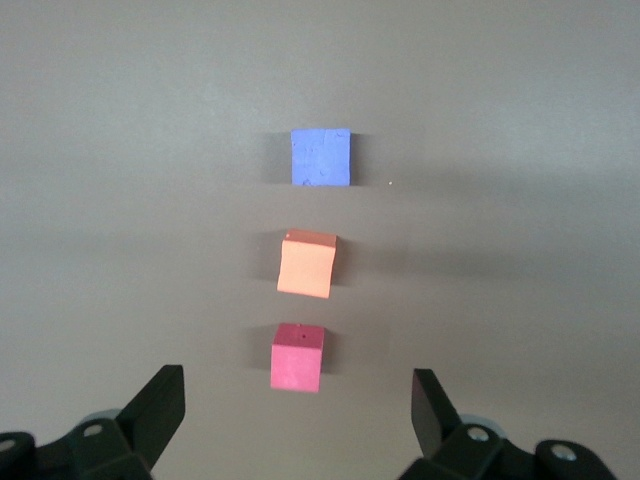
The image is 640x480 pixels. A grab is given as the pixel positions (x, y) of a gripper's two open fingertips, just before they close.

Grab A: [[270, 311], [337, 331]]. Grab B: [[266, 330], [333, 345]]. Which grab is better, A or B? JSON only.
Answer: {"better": "B", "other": "slips"}

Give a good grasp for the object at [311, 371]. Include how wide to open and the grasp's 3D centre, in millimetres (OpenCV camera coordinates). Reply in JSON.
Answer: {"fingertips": [[267, 352], [330, 358]], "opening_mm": 81, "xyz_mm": [-32, 143, 497]}

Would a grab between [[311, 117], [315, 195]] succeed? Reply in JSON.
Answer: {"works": true}

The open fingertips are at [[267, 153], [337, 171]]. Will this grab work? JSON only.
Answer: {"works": false, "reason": "finger_hits_object"}

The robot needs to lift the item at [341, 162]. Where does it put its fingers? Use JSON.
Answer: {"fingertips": [[286, 157], [358, 157]]}

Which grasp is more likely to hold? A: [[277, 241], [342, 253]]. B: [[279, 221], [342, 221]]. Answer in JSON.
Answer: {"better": "A", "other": "slips"}

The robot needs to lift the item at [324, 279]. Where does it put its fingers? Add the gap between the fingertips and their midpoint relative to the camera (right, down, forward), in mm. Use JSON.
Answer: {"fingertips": [[275, 257], [340, 266]], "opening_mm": 78, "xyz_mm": [-18, 21, 463]}

